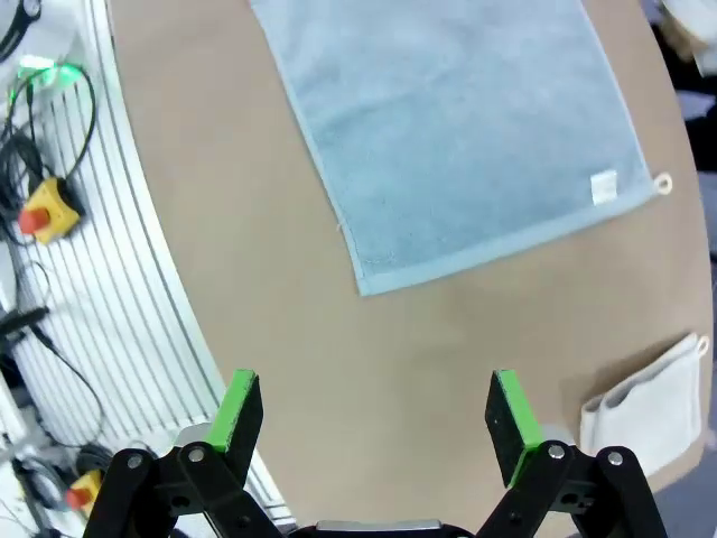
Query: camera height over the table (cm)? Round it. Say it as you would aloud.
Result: Thirty-eight centimetres
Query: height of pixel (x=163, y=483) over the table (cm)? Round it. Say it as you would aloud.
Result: Thirty-one centimetres
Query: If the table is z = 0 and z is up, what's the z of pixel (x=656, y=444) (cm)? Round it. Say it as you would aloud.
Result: Two centimetres
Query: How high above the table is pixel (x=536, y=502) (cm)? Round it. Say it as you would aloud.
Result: Thirty-two centimetres
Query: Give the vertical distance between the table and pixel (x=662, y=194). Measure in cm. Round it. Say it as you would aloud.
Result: Zero centimetres
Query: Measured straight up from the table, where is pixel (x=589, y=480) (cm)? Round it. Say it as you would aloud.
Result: Thirty-one centimetres
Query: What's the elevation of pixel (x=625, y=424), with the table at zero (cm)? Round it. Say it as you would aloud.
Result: Two centimetres
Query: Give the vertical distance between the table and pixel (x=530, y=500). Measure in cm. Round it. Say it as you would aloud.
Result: Thirty-two centimetres
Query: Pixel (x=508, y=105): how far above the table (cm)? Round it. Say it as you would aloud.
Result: Zero centimetres
